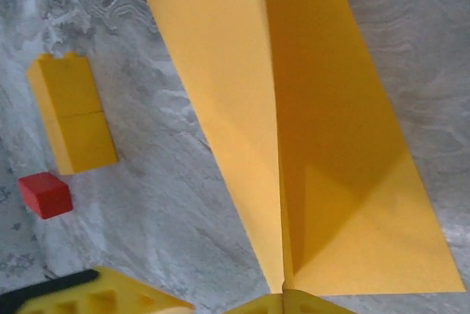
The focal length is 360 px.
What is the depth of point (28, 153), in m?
0.445
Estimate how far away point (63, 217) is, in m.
0.421
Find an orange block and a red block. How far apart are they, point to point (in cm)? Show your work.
Orange block: pixel (73, 113), depth ≈ 24.5 cm
Red block: pixel (44, 193), depth ≈ 35.8 cm
Offset across the image ≈ 11.2 cm
Depth offset = 35.8 - 24.5 = 11.3 cm
Total distance = sqrt(offset across the image^2 + depth offset^2) = sqrt(11.2^2 + 11.3^2) = 15.9 cm
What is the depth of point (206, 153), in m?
0.191
